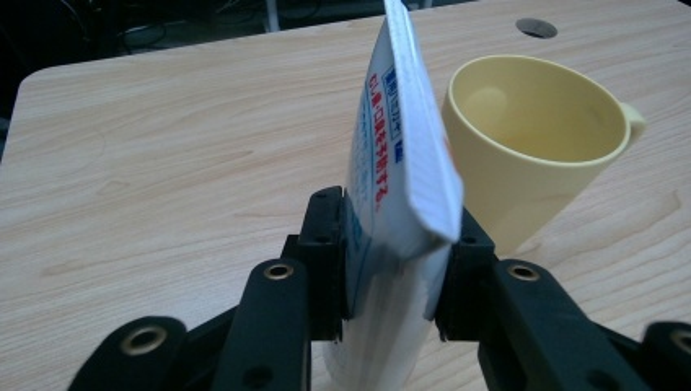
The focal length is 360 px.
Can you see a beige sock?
no
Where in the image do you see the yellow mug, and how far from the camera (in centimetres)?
(x=530, y=139), 22.5 centimeters
